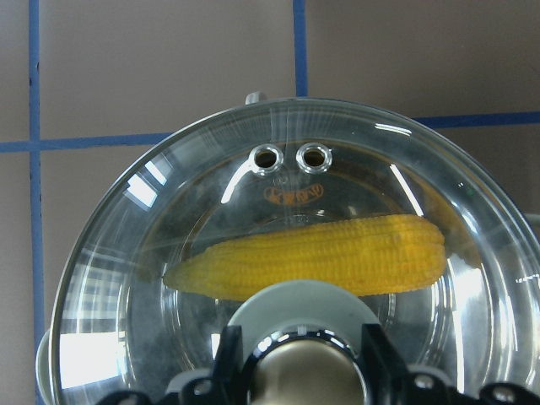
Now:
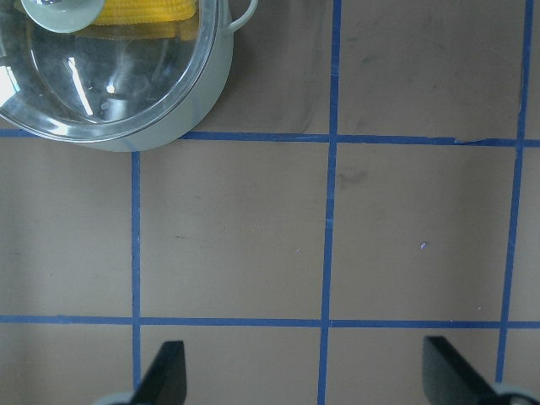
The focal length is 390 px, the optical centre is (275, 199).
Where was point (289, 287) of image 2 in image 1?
out of view
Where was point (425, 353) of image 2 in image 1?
on the gripper
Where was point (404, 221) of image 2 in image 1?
out of view
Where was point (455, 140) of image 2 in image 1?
out of view
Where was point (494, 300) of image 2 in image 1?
out of view
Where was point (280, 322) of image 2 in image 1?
out of view
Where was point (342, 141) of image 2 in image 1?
out of view
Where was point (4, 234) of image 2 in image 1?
out of view
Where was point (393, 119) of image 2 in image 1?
out of view
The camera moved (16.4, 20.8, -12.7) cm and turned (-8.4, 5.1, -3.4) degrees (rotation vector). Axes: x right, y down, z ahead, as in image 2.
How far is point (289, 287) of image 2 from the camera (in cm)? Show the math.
Match in image 1: out of view, so can't triangulate
Estimated depth ≈ 50.2 cm
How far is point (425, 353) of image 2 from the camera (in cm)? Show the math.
Match in image 1: it moves with the camera, so can't triangulate
Estimated depth ≈ 14.3 cm
